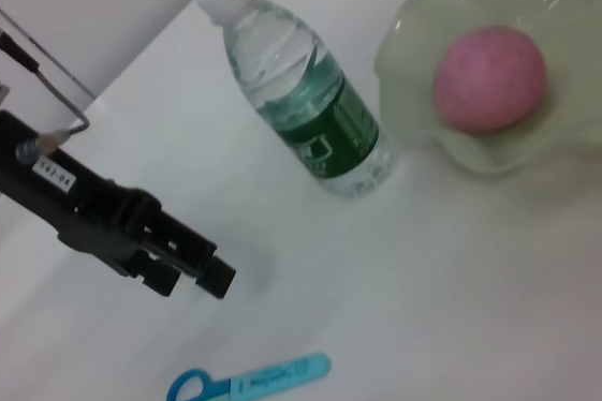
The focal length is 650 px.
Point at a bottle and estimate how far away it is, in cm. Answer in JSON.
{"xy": [302, 102], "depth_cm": 39.0}
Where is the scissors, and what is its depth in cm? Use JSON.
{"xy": [238, 395], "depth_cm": 40.1}
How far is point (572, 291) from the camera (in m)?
0.330
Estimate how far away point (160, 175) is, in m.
0.621
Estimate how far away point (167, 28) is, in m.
0.815
